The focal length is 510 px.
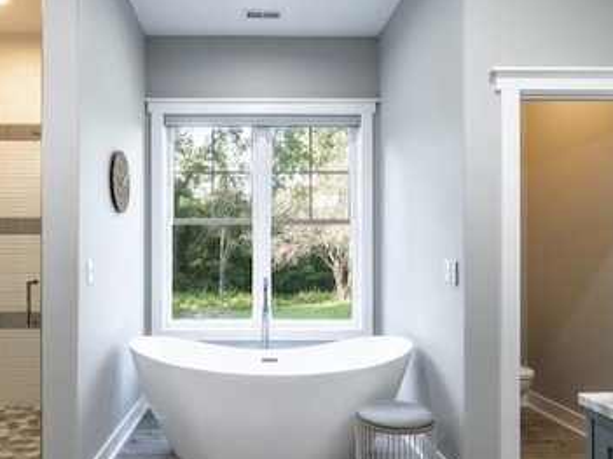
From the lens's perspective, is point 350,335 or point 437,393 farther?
point 350,335

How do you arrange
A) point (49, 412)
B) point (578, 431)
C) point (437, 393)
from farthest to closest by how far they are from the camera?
point (578, 431) → point (437, 393) → point (49, 412)

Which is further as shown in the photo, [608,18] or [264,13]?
[264,13]

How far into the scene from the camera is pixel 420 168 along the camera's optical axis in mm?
3207

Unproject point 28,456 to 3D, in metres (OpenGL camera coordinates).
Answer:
(-1.61, -1.32, -2.79)

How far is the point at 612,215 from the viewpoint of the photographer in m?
3.47

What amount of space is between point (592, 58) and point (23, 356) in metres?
4.02

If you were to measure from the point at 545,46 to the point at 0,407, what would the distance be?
13.6 ft

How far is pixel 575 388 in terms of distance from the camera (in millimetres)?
3708

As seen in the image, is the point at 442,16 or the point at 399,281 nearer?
the point at 442,16

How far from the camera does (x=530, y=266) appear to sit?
4219 mm

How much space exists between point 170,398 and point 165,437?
23.4 inches

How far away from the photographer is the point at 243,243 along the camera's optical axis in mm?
4173

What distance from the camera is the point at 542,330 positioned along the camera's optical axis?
13.3ft

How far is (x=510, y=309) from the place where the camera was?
2.53 metres

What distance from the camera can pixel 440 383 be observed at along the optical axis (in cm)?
279

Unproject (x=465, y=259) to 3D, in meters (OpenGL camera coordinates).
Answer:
(0.75, -0.15, -2.54)

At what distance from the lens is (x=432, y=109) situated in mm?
3000

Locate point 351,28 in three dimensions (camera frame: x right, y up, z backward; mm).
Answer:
(327, 1512, -4006)

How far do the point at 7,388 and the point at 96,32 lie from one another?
2.64 m

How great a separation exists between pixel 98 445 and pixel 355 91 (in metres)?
3.10

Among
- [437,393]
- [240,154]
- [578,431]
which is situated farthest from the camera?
[240,154]

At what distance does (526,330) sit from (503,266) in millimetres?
1957
